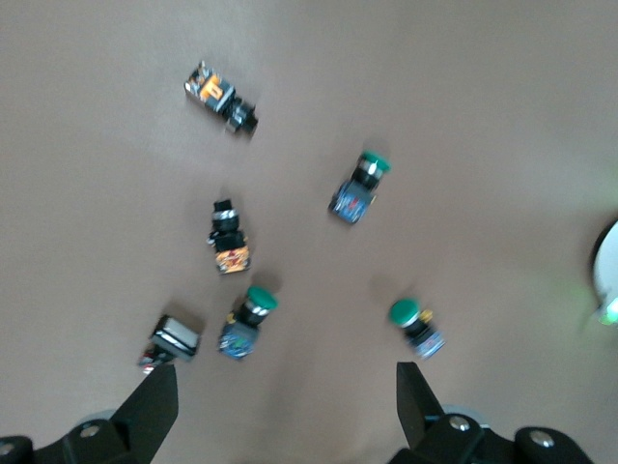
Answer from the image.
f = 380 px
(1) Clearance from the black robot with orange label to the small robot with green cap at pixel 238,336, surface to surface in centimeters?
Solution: 16 cm
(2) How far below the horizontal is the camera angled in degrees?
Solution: 73 deg
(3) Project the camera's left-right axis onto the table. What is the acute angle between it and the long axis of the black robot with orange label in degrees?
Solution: 39 deg
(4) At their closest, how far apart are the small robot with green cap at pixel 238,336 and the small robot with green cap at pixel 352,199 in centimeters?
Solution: 11 cm
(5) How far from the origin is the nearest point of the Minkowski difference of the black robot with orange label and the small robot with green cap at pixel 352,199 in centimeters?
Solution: 11 cm
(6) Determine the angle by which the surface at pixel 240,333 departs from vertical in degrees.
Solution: 83 deg
